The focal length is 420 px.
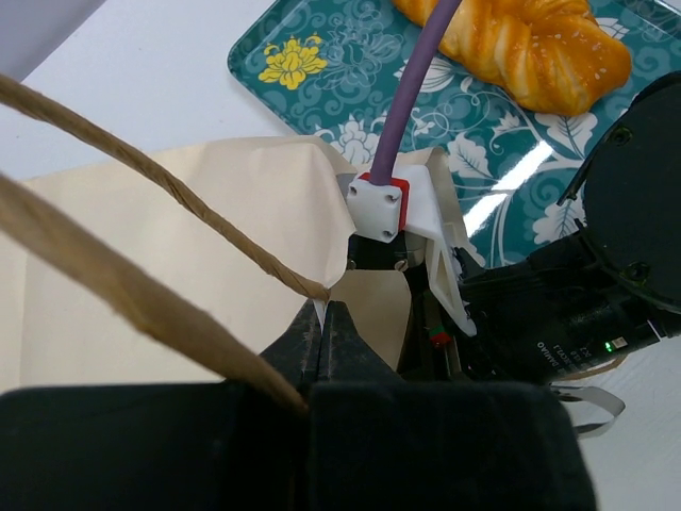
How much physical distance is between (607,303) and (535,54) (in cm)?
22.4

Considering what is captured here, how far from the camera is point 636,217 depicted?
103 mm

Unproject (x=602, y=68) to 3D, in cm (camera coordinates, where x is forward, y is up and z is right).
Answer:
(29.5, 13.8, 18.6)

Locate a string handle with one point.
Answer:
(161, 181)

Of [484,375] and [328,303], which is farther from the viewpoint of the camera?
[484,375]

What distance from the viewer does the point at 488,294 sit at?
0.185 meters

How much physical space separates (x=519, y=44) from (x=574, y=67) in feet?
0.139

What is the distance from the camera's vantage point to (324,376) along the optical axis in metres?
0.082

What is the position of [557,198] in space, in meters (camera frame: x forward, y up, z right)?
(0.320, 0.049, 0.165)

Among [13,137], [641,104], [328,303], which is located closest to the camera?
[641,104]

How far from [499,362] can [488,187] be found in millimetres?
193

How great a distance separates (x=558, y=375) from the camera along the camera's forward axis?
7.04 inches

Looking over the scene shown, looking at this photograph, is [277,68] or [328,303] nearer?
[328,303]

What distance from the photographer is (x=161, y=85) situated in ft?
1.337

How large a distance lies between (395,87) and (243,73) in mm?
145

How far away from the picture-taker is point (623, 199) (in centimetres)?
10.6

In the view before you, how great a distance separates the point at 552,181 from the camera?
1.057 ft

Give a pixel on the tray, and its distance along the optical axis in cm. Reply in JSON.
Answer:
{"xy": [351, 76], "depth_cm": 36.8}

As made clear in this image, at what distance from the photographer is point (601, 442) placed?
0.290 m
